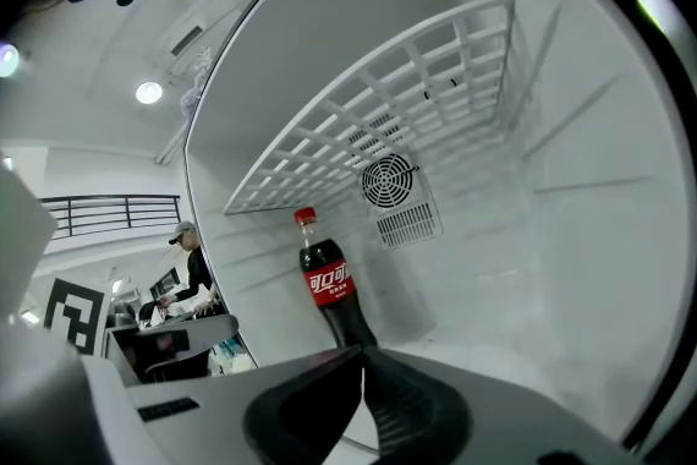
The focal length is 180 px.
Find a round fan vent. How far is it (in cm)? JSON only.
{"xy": [387, 180], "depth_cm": 25.3}
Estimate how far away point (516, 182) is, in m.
0.181
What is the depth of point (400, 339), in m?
0.336
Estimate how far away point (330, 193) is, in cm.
32.5
